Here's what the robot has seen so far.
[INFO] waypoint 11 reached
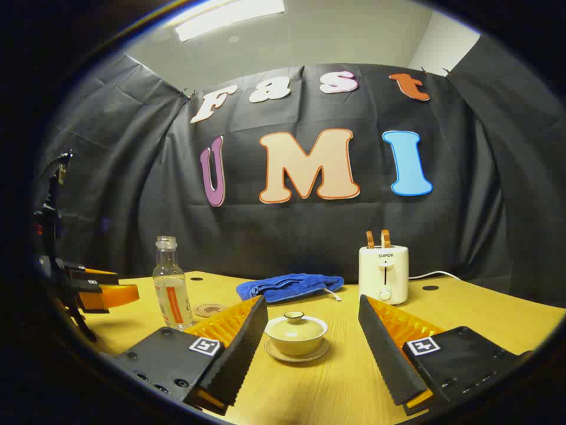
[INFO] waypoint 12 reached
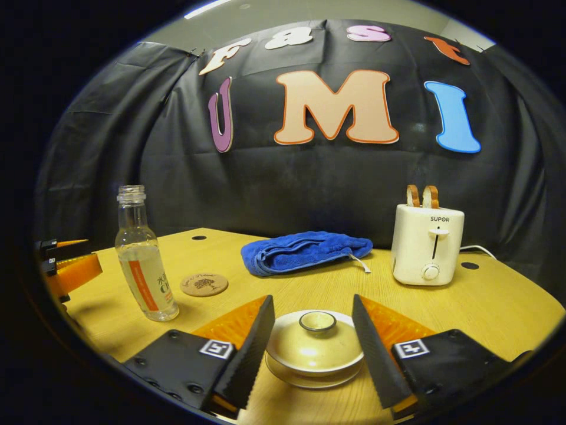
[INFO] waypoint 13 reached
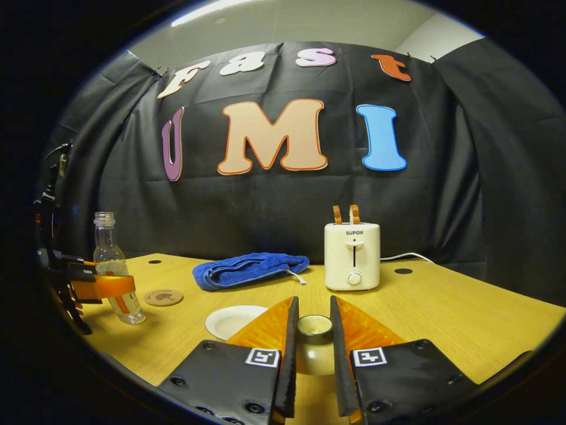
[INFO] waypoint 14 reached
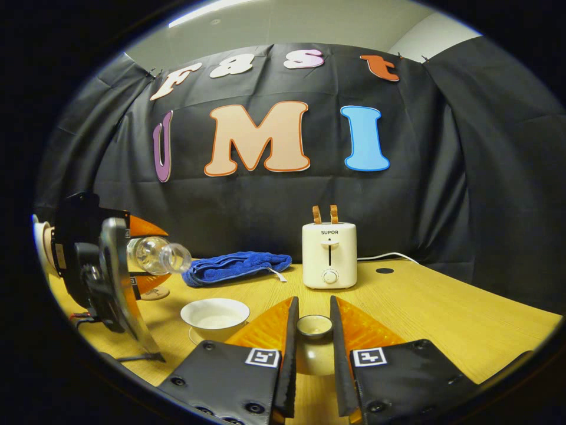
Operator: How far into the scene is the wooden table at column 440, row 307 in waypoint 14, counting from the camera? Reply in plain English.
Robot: Seen from the camera, the wooden table at column 440, row 307 in waypoint 14 lies at a depth of 214 millimeters.
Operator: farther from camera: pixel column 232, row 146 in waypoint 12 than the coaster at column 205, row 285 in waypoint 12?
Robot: yes
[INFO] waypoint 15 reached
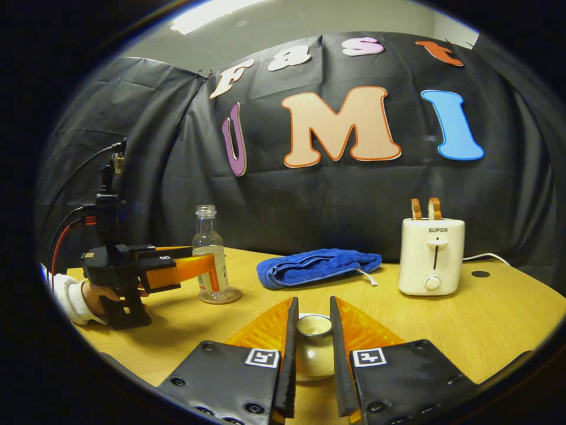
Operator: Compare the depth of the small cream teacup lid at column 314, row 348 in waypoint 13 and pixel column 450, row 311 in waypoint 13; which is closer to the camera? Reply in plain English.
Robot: Looking at the small cream teacup lid at column 314, row 348 in waypoint 13 and pixel column 450, row 311 in waypoint 13, what sits nearer the lens is the small cream teacup lid at column 314, row 348 in waypoint 13.
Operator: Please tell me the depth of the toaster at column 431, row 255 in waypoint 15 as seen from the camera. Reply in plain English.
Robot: As far as I can tell, the toaster at column 431, row 255 in waypoint 15 is 263 millimeters from the camera.
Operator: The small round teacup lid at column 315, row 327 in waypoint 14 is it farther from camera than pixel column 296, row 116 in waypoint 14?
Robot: no
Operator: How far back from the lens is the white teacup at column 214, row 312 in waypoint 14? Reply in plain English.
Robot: In camera coordinates, the white teacup at column 214, row 312 in waypoint 14 has a depth of 215 millimeters.
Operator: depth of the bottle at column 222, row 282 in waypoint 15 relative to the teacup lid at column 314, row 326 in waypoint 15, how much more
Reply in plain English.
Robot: With the teacup lid at column 314, row 326 in waypoint 15 set to zero depth, the bottle at column 222, row 282 in waypoint 15 sits at 232 millimeters.
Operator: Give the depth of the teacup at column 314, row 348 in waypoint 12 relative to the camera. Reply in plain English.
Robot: The camera's distance to the teacup at column 314, row 348 in waypoint 12 comes out to 104 millimeters.
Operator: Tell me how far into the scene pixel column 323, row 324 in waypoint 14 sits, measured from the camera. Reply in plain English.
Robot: The depth of pixel column 323, row 324 in waypoint 14 is 100 millimeters.
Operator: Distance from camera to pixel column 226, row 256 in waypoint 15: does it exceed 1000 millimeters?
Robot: no
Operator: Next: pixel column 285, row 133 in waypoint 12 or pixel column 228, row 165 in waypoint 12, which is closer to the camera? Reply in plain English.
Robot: Of pixel column 285, row 133 in waypoint 12 and pixel column 228, row 165 in waypoint 12, the lower depth value goes to pixel column 285, row 133 in waypoint 12.
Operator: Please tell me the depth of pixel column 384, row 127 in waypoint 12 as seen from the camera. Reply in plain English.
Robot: Seen from the camera, pixel column 384, row 127 in waypoint 12 lies at a depth of 475 millimeters.
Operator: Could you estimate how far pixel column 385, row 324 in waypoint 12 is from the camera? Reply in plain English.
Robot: Measured from the camera, pixel column 385, row 324 in waypoint 12 is 83 millimeters away.
